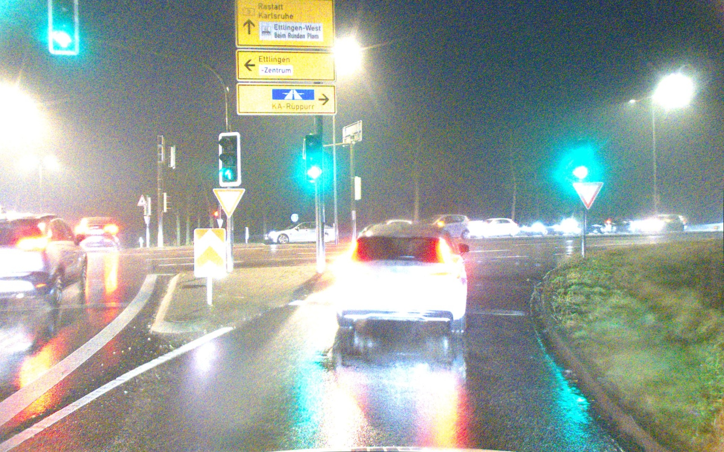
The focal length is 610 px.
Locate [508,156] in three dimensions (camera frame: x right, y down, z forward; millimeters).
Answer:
(13384, -5989, 58083)

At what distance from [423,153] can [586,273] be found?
124 ft

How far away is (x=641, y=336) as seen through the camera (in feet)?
23.2

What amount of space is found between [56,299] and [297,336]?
4622mm

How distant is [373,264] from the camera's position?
771 centimetres

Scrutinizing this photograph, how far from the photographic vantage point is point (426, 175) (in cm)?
5356

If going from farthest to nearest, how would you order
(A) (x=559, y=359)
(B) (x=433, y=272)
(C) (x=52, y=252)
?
(C) (x=52, y=252), (B) (x=433, y=272), (A) (x=559, y=359)

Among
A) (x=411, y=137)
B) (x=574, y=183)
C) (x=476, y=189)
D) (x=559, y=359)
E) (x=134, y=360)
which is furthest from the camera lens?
(x=476, y=189)

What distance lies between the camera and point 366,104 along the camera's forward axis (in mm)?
15902

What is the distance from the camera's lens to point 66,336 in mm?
8109

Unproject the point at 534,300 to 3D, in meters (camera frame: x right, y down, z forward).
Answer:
(3.21, 1.43, 11.73)

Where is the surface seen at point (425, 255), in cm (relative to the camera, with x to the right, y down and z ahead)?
(76, 42, 803)

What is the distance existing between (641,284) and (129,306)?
10.1 meters

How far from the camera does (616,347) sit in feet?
22.2

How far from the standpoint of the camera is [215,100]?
49.4ft

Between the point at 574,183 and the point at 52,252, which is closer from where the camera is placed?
the point at 52,252

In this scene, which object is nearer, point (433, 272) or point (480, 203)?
point (433, 272)

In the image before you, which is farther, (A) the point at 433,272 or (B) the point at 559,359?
(A) the point at 433,272

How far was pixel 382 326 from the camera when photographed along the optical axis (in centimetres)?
822

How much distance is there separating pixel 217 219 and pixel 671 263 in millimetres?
38373

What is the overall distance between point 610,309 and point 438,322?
299 centimetres

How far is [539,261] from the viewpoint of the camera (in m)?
20.3

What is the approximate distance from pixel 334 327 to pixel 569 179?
37.3ft
